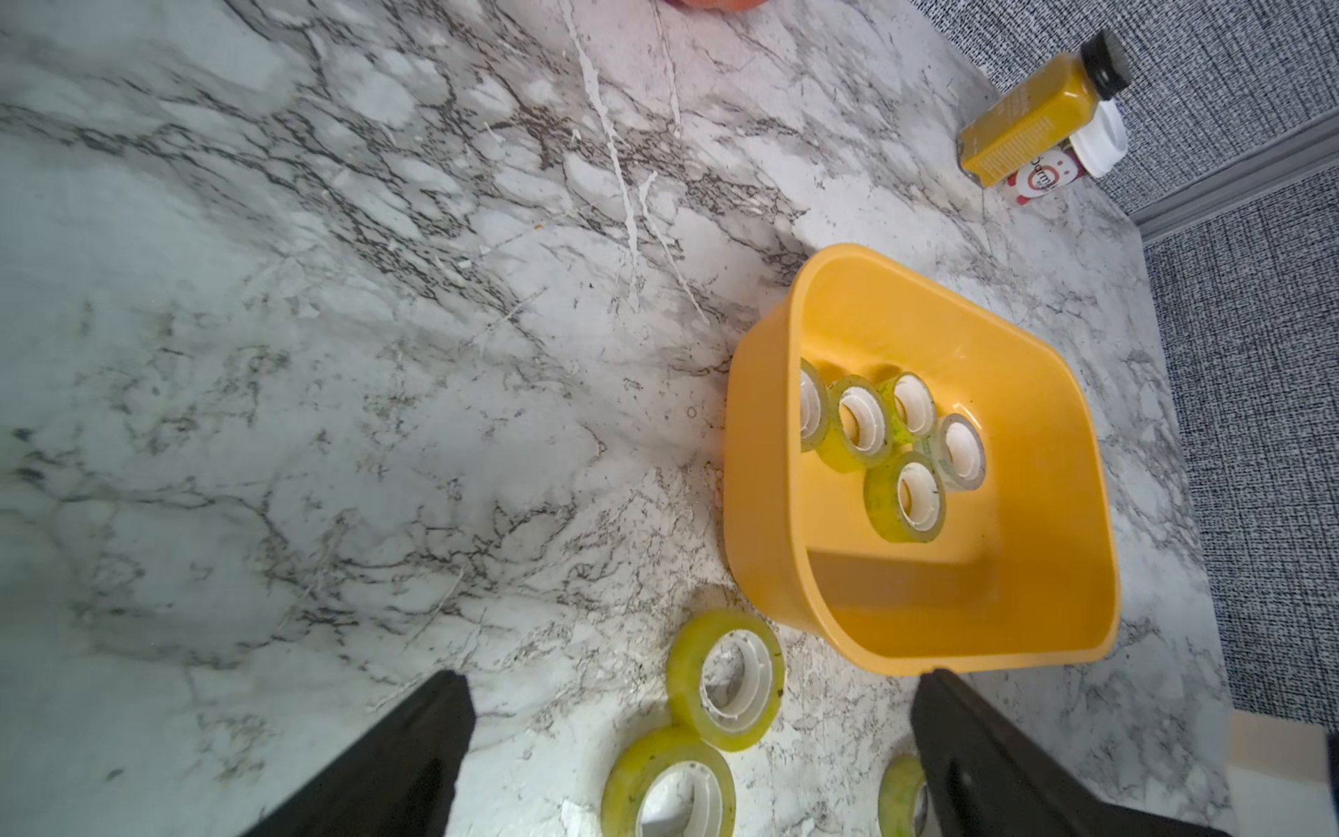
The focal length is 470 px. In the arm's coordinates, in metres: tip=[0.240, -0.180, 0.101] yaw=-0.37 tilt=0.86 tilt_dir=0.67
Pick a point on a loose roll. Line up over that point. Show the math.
Loose roll: pixel (684, 674)
Where the gripper would land: (558, 630)
Offset right in the image ≈ 0.045 m
Offset up in the image ≈ -0.017 m
Image right, in the arm's axes = (cos(yaw), sin(yaw)) = (cos(-0.37), sin(-0.37)) = (0.932, -0.362)
Image up, in the arm's axes = (-sin(yaw), cos(yaw)) = (0.362, 0.932)
Move = offset right × image right + offset up × image up = 0.045 × (0.932, -0.362) + (-0.017) × (0.362, 0.932) = (0.036, -0.032) m
Target = tip + move = (0.240, -0.180) + (0.036, -0.032) = (0.276, -0.212) m
Distance to move = √(0.036² + (-0.032)²) = 0.048 m
Already lined up (within 0.02 m)? 0.048 ≥ 0.02, so no
